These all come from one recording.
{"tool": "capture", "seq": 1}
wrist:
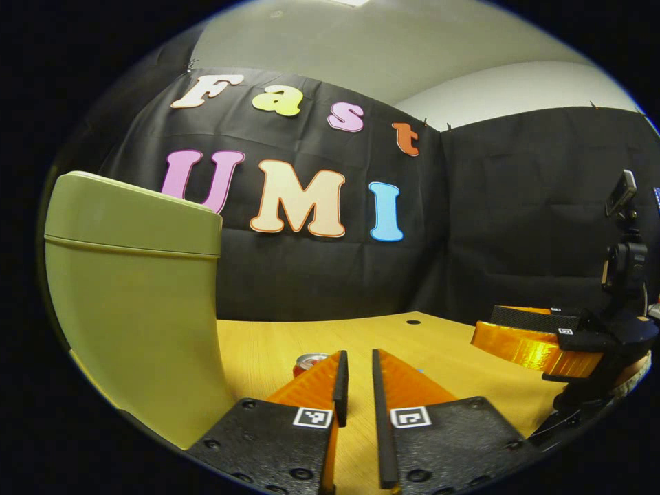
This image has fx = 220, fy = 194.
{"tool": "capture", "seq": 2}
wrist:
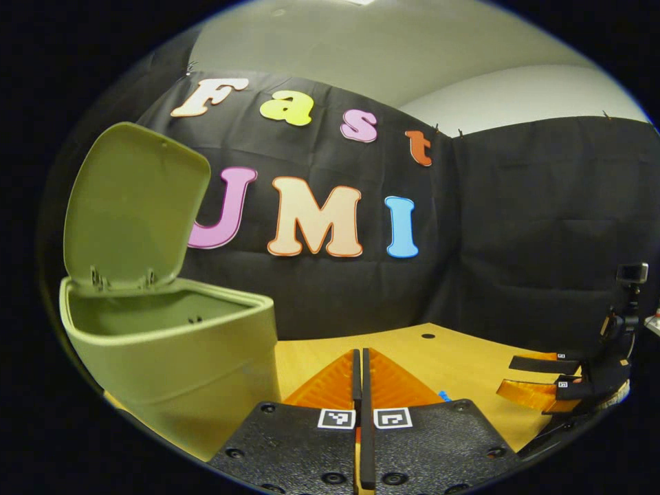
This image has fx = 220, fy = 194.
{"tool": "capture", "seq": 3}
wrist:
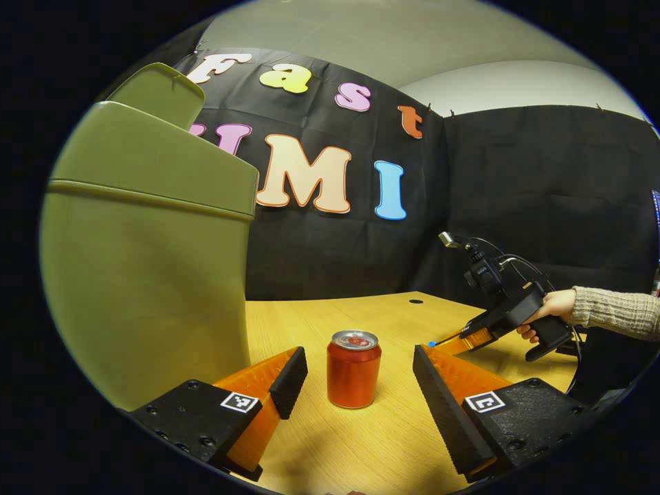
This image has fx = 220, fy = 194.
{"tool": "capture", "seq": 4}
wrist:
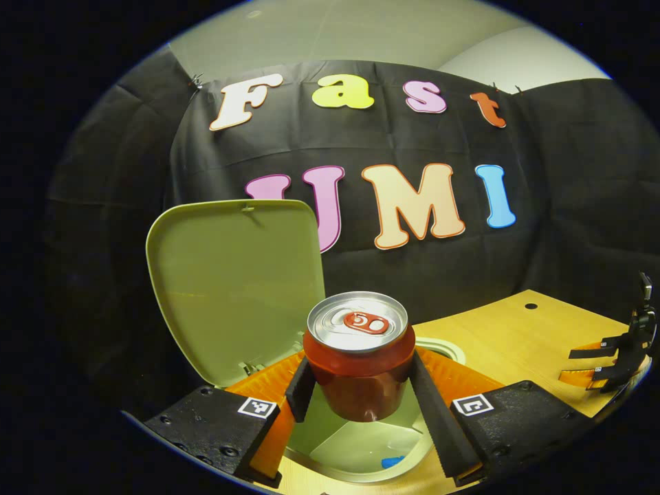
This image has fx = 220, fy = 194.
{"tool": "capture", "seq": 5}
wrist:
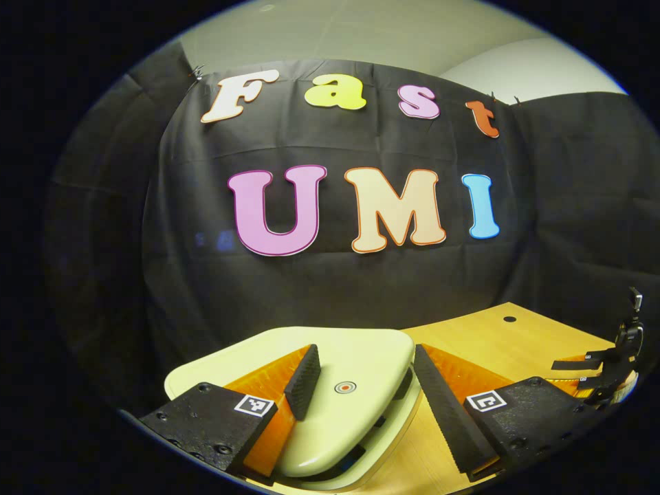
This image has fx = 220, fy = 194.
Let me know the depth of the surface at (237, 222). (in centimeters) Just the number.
61.9
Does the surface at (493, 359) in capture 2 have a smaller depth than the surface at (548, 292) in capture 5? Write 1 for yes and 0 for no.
1
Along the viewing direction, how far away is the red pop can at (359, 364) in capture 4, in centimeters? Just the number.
8.7
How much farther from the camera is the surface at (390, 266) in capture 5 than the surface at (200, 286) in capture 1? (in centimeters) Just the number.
50.8
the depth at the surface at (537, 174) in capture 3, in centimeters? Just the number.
61.4
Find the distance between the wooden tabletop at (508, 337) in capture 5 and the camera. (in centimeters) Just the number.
50.5
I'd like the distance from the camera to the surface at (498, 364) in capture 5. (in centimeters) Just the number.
39.5
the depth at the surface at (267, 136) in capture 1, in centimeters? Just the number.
72.2
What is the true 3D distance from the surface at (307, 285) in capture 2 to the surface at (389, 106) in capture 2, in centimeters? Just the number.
112.4
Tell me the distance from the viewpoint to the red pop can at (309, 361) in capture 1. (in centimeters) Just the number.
23.3
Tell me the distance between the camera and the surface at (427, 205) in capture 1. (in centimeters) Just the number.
99.8
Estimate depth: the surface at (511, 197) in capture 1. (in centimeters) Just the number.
72.8
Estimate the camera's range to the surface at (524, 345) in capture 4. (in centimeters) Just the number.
39.3
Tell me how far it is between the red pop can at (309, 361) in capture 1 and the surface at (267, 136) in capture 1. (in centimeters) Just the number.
82.9
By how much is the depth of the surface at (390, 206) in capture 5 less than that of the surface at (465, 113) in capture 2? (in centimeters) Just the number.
39.7
